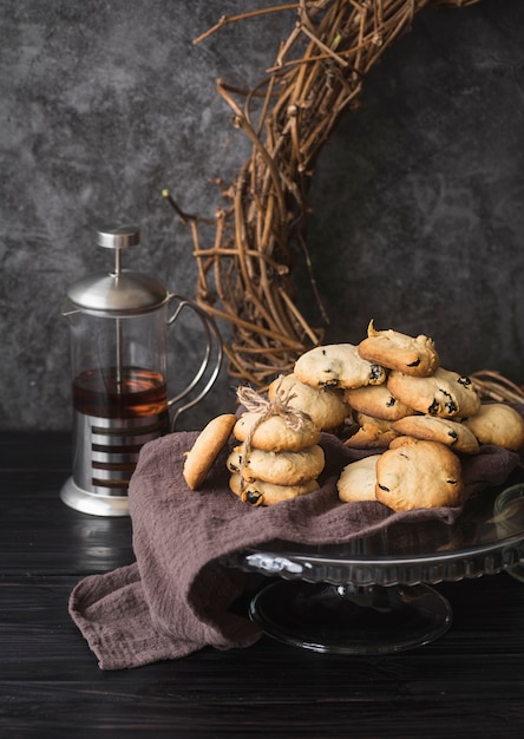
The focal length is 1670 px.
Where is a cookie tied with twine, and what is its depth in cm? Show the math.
Location: (272, 429)
Edges: (237, 494), (292, 391)
Size in pixels = sqrt((292 - 237)^2 + (494 - 391)^2) = 117 px
Actual size ≈ 7.3 cm
Distance from the camera = focal length * actual size / size in pixels = 1670 * 7.3 / 117 = 104.2 cm
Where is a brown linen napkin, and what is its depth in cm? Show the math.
Location: (211, 531)
Edges: (73, 613), (516, 453)
Size in pixels = sqrt((516 - 73)^2 + (613 - 453)^2) = 471 px
Actual size ≈ 29.9 cm
Distance from the camera = focal length * actual size / size in pixels = 1670 * 29.9 / 471 = 106.0 cm
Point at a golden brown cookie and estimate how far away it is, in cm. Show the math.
Location: (277, 465)
Edges: (226, 463), (322, 465)
Size in pixels = sqrt((322 - 226)^2 + (465 - 463)^2) = 96 px
Actual size ≈ 6.1 cm
Distance from the camera = focal length * actual size / size in pixels = 1670 * 6.1 / 96 = 106.1 cm
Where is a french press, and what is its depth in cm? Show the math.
Location: (124, 374)
Edges: (105, 514), (138, 230)
Size in pixels = sqrt((138 - 105)^2 + (514 - 230)^2) = 286 px
Actual size ≈ 21.7 cm
Distance from the camera = focal length * actual size / size in pixels = 1670 * 21.7 / 286 = 126.7 cm
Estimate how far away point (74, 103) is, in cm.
137.7
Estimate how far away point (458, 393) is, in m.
1.091
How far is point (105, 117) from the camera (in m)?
1.379
